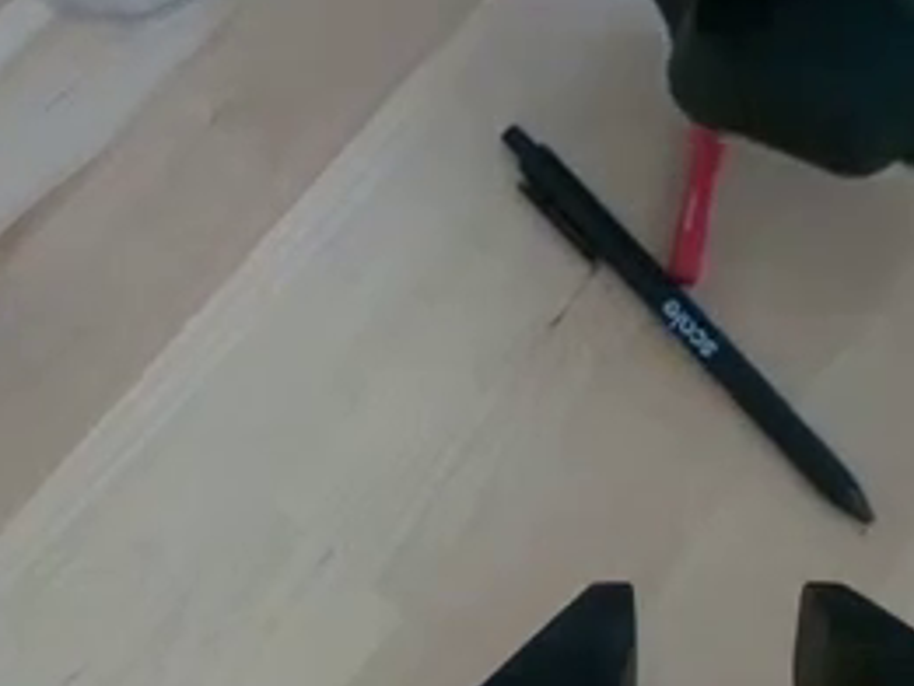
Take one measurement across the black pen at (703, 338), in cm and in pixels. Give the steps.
Actual size ≈ 14.3 cm
Opposite edges: (505, 140), (871, 507)
Apparent size = √((871 − 505)² + (507 − 140)²) = 518 px
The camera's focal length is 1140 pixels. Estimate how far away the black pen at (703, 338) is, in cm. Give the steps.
Distance = focal length × actual size / apparent size = 1140 × 14.3 / 518 = 31.5 cm
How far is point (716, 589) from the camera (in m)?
0.309
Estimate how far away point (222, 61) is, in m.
0.311
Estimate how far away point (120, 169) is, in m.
0.304
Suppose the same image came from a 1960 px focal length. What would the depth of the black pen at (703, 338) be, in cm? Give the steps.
Distance = focal length × actual size / apparent size = 1960 × 14.3 / 518 = 54.1 cm
